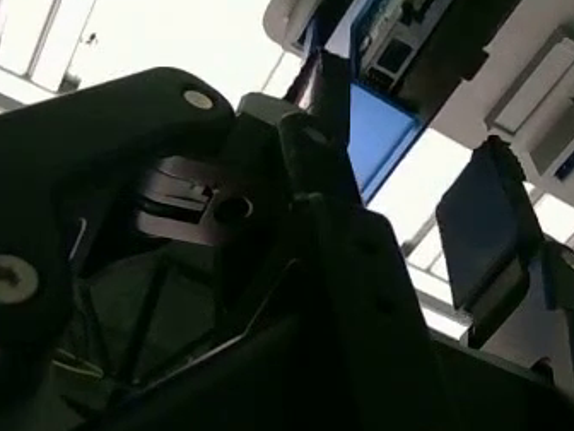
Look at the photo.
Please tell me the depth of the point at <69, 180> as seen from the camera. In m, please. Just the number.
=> 0.083
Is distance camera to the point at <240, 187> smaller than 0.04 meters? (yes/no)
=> No.
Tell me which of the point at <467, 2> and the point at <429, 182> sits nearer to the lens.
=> point at <467, 2>
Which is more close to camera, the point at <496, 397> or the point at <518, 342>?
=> point at <496, 397>
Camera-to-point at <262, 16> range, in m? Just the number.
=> 0.316
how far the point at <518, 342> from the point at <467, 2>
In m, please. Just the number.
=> 0.080
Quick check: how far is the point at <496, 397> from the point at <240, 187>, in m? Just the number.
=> 0.048
